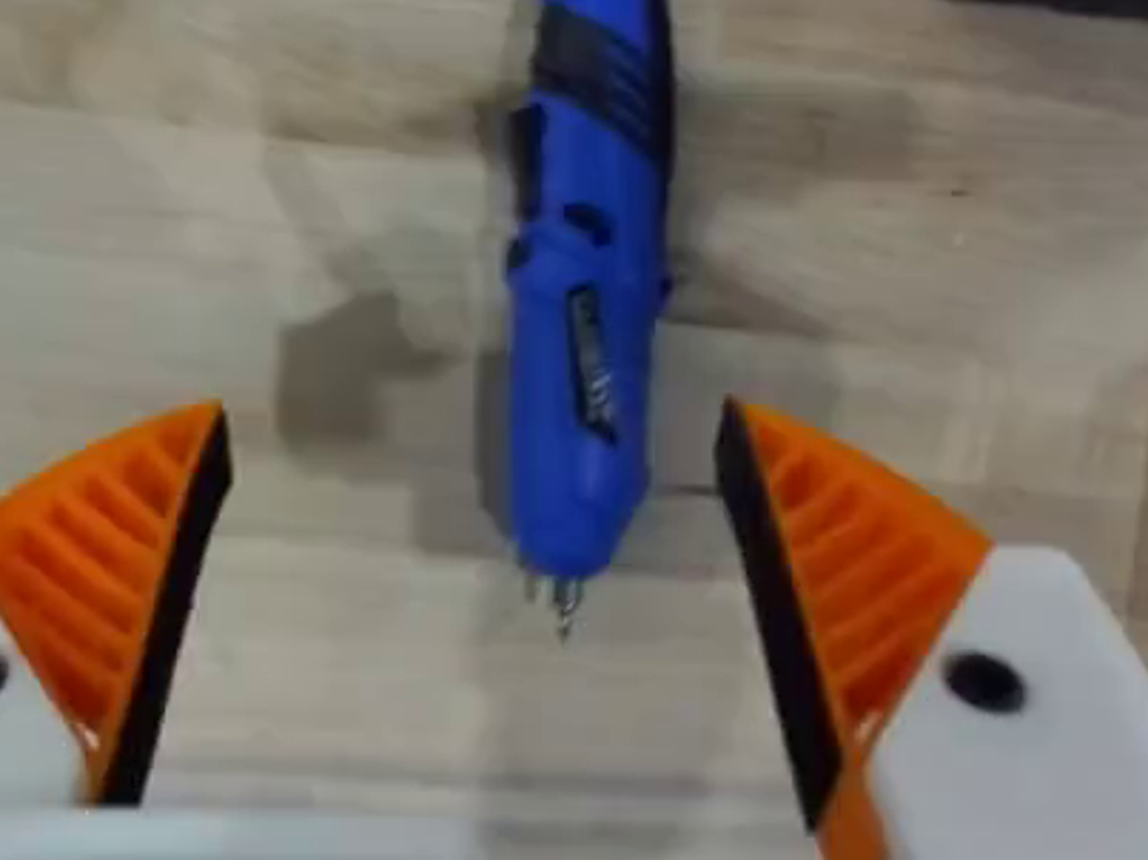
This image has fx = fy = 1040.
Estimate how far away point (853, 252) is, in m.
0.373
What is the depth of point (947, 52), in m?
0.370
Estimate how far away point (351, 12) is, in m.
0.354
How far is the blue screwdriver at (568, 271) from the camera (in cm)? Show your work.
Real size ≈ 5.2 cm
Edge pixels: (505, 269), (667, 276)
Size in the image = √((667 − 505)² + (276 − 269)²) = 162 px
Depth = focal length × real size / size in the image = 1040 × 5.2 / 162 = 33.4 cm
